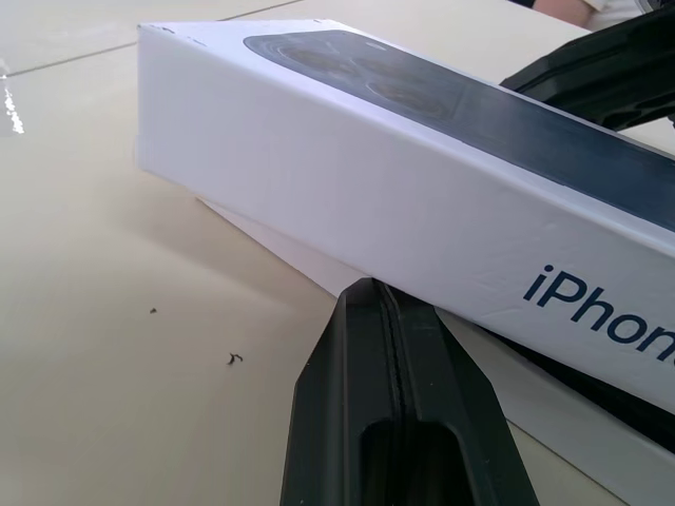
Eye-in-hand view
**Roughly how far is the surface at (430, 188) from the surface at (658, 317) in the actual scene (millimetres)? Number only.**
42

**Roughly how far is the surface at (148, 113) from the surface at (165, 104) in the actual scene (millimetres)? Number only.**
4

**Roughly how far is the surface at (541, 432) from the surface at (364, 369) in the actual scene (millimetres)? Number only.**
62

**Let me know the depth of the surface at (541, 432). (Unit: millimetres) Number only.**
97

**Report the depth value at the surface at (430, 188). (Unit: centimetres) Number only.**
7

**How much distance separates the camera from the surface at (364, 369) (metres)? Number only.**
0.06

